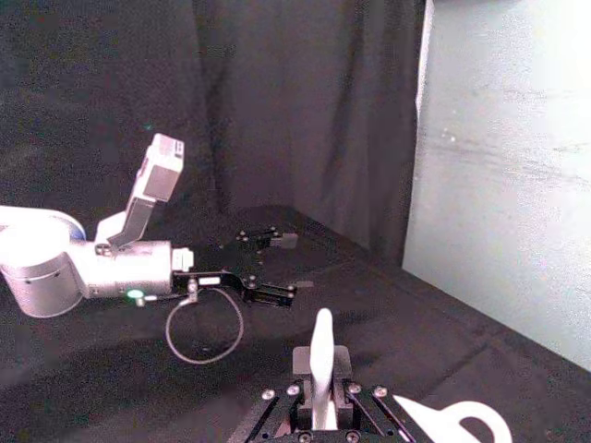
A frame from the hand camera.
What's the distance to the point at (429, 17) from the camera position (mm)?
Roughly 789 millimetres.

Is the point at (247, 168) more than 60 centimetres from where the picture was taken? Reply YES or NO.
YES.

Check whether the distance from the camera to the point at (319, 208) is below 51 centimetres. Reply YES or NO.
NO.

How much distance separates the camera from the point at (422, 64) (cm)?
Roughly 82.7 centimetres.

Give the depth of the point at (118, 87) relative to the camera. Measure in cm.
Roughly 66.5 centimetres.

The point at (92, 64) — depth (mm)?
Roughly 634 millimetres.

